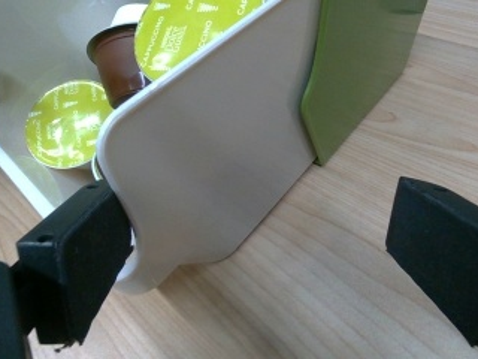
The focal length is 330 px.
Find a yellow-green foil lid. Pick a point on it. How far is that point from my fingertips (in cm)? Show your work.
Where the fingertips would meet: at (252, 198), depth ~ 11.2 cm
Yellow-green foil lid: at (72, 109), depth ~ 17.7 cm
Ahead = object depth - fingertip depth = 17.7 - 11.2 = 6.5 cm
Right of the fingertips ~ -9.3 cm
Down from the fingertips ~ -4.4 cm
Straight-line distance = sqrt(ahead**2 + right**2 + down**2) = sqrt(6.5**2 + (-9.3)**2 + (-4.4)**2) = 12.2 cm
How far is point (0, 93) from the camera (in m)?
0.170
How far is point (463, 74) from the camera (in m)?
0.239
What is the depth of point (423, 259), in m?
0.081
